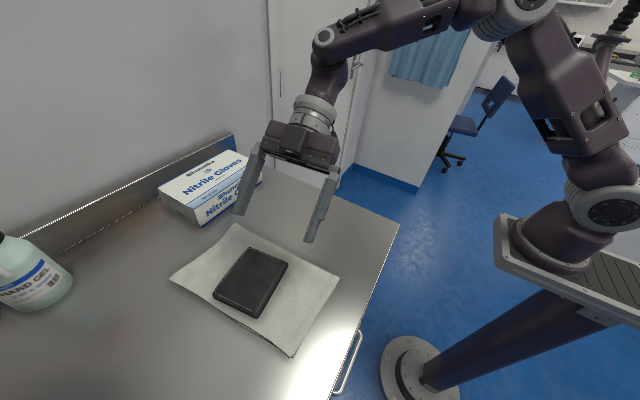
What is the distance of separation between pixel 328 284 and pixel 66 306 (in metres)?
0.441

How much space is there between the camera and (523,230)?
0.456m

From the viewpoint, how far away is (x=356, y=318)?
1.350 feet

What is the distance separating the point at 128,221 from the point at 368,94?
177.5 centimetres

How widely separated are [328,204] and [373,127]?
5.872 ft

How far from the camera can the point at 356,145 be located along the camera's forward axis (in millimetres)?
2118

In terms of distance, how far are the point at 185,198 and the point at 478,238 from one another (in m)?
2.036

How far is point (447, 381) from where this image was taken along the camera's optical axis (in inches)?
33.90

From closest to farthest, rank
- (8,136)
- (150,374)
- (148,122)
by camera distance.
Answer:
(150,374) → (8,136) → (148,122)

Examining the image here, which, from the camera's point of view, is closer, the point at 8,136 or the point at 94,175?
the point at 8,136

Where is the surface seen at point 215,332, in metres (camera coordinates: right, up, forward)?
(-0.170, -0.216, 0.375)

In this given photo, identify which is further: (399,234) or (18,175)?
(399,234)

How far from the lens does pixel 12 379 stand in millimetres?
312

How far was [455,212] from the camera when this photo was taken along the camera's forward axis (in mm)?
2005

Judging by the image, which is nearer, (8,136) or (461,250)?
(8,136)

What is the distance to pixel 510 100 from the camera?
4.660 metres

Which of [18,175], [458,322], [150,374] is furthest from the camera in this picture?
[458,322]

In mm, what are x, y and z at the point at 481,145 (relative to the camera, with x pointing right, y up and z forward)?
(2117, 714, 3023)

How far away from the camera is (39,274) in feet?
1.166

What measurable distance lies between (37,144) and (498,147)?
3.904m

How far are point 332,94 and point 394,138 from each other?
1720mm

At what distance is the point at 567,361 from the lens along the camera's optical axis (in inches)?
47.94

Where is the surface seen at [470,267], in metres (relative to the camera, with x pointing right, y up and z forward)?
(1.043, -0.468, 1.598)
